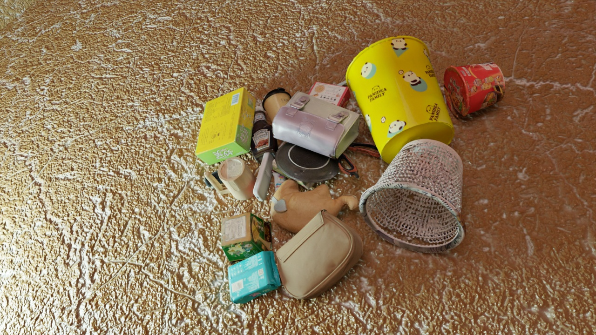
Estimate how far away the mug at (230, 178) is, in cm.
118.3
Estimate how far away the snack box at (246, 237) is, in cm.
107.5
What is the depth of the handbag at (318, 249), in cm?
98.8
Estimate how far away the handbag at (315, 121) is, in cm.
114.7
